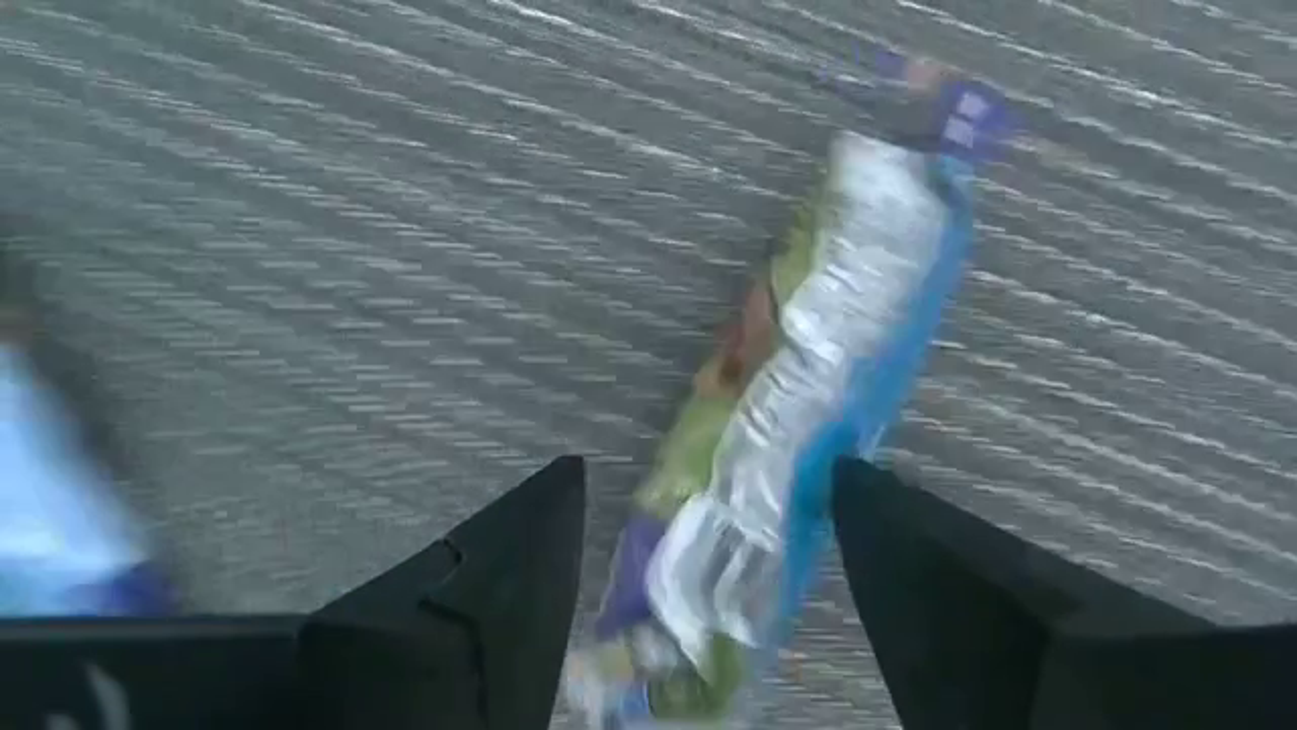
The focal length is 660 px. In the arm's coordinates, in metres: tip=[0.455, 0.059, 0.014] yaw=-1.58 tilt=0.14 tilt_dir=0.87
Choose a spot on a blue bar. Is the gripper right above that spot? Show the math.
Blue bar: pixel (813, 424)
Spot straight below the gripper: (713, 480)
Offset right in the image ≈ 0.016 m
Offset up in the image ≈ 0.010 m
Image right, in the arm's axes = (cos(yaw), sin(yaw)) = (cos(-1.58), sin(-1.58)) = (-0.009, -1.000)
Image up, in the arm's axes = (-sin(yaw), cos(yaw)) = (1.000, -0.009)
Move = offset right × image right + offset up × image up = 0.016 × (-0.009, -1.000) + 0.010 × (1.000, -0.009) = (0.010, -0.016) m
New position = tip + move = (0.455, 0.059) + (0.010, -0.016) = (0.465, 0.043) m
Length of the move = √(0.010² + (-0.016)²) = 0.019 m
Lined up (within 0.02 m)? 0.019 < 0.02, so yes
